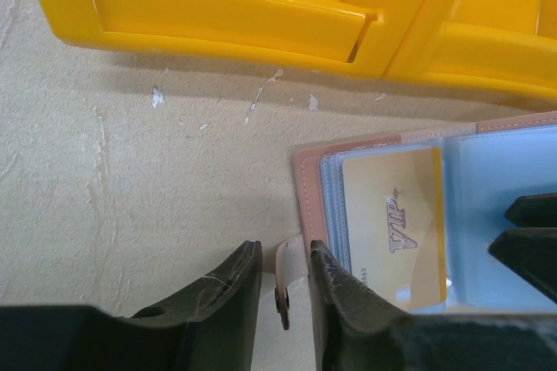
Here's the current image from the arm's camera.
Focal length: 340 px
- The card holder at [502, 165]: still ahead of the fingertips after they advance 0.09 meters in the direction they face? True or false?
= false
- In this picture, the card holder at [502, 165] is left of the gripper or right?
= right
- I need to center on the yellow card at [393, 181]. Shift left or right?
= right
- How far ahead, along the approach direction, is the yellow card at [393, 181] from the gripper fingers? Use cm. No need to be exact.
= 4
